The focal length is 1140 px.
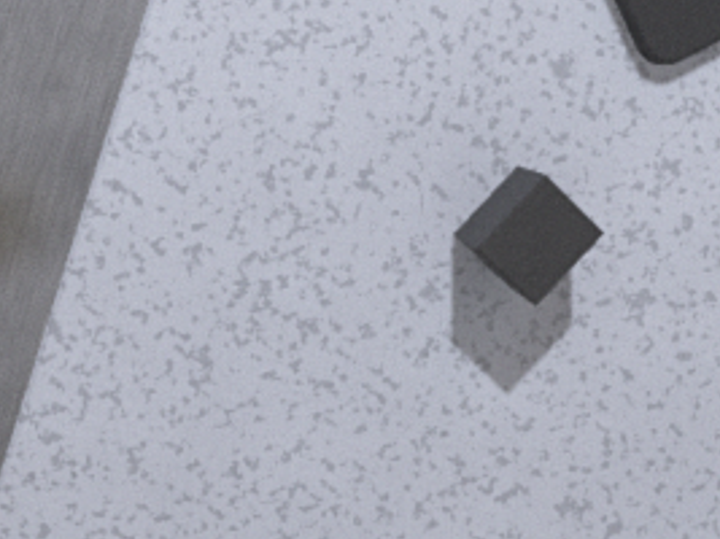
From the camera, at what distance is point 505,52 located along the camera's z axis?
38.9 cm

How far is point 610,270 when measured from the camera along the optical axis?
40.8 cm

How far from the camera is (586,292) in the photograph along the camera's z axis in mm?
408

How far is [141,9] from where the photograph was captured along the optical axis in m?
1.20

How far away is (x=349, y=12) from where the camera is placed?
1.242 ft

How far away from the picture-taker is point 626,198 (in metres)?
0.40

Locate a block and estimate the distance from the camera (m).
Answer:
(529, 233), 0.366 m

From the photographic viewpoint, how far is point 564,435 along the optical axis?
0.42 metres
